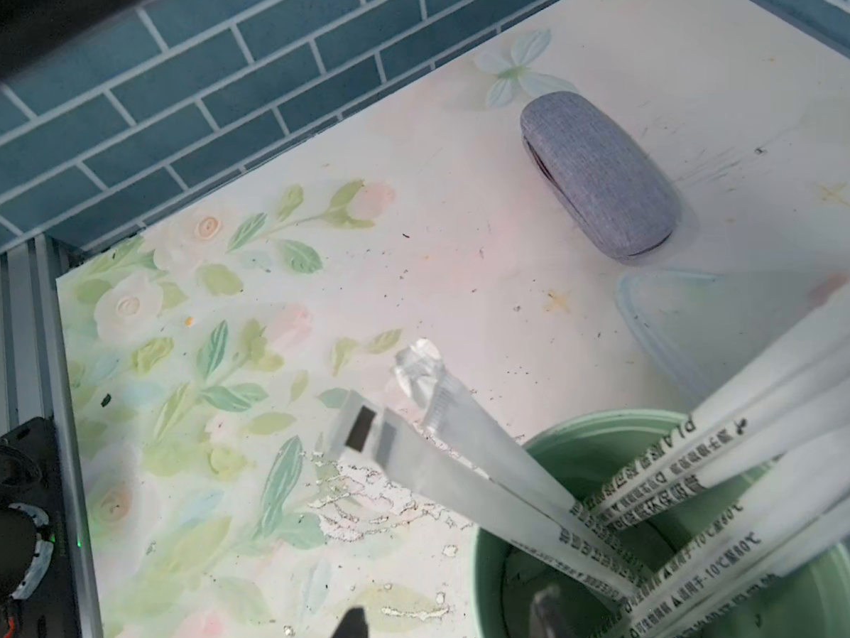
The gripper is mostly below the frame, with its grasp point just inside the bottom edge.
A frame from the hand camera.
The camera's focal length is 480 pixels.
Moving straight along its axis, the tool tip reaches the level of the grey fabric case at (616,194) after 295 millimetres.
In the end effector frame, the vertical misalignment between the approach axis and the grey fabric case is 28 millimetres up.
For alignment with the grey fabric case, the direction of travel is right.
